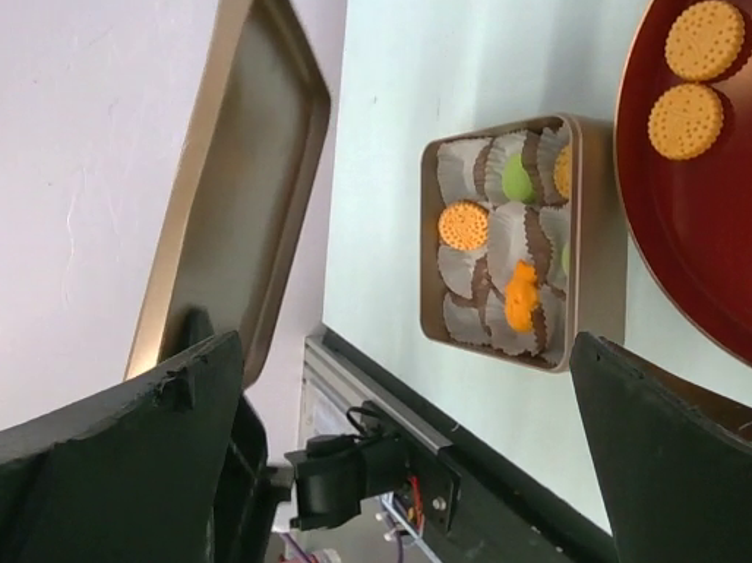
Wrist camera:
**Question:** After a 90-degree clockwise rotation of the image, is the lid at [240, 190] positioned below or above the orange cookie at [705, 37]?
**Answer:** above

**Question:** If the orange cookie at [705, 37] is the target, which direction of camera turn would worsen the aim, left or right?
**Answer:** left

